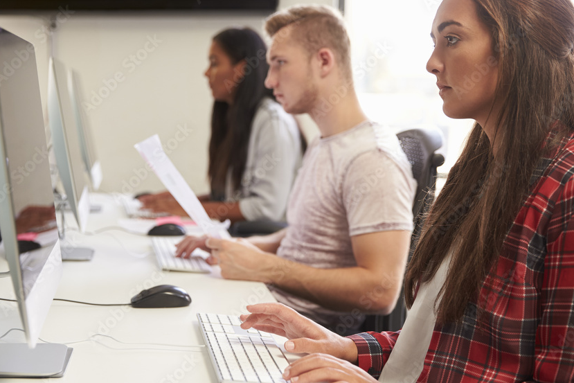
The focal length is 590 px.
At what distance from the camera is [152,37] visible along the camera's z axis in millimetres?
3581

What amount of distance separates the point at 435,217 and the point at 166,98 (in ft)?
9.27

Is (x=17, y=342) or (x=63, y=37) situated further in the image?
(x=63, y=37)

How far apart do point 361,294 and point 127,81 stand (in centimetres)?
268

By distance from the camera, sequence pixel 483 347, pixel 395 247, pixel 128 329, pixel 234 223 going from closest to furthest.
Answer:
pixel 483 347
pixel 128 329
pixel 395 247
pixel 234 223

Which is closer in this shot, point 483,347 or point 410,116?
point 483,347

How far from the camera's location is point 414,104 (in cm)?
346

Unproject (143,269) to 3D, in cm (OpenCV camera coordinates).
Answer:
(-37, 20, 155)

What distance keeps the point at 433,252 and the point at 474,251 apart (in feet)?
0.54

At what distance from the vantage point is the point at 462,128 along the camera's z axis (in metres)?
3.22

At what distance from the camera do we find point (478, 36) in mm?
895

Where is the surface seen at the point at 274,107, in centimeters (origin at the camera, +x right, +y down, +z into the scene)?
(-5, -36, 255)

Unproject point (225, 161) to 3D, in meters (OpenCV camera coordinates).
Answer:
(-0.27, -0.13, 2.65)

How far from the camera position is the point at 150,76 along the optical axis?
11.8 ft

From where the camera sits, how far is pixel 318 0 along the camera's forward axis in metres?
3.48

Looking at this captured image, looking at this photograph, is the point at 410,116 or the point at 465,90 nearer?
the point at 465,90

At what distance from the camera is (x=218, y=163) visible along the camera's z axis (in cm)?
268

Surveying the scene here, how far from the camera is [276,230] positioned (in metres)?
2.10

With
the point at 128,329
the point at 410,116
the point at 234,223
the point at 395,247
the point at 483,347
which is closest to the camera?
the point at 483,347

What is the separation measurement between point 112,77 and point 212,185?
1333mm

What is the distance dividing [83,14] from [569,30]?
323 cm

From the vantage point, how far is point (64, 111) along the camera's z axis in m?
1.44

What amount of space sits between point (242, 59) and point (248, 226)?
0.87 metres
